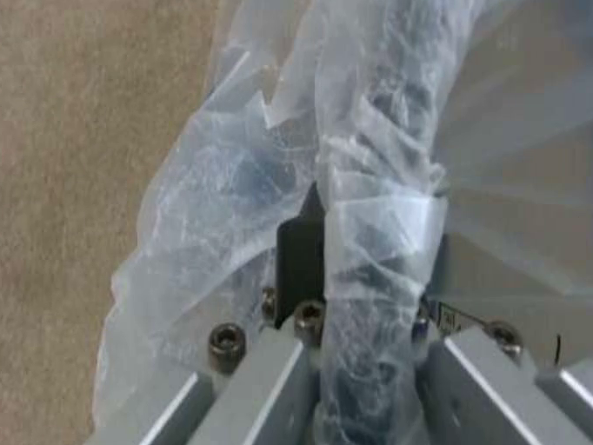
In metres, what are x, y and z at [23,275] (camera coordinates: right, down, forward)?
(-0.254, 0.037, 0.385)

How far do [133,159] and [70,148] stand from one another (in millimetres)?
61

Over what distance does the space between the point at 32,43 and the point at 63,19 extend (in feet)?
0.121

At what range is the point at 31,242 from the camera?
392mm

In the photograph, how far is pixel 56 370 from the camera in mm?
376

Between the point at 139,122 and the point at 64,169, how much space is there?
0.260ft

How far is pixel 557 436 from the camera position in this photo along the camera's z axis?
67mm

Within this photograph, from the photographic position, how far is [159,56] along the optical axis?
44.9cm

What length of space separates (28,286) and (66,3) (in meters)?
0.231

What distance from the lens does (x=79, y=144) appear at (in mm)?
417

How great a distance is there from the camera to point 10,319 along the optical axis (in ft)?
1.235

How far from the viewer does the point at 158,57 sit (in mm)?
449

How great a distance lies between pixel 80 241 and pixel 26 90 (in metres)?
0.133

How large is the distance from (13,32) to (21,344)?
0.793 ft

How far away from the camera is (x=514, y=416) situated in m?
0.071

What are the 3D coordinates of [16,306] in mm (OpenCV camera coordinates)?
(-255, 58, 379)

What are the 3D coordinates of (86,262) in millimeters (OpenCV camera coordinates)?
(-200, 28, 398)

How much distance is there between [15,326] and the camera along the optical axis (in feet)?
1.233
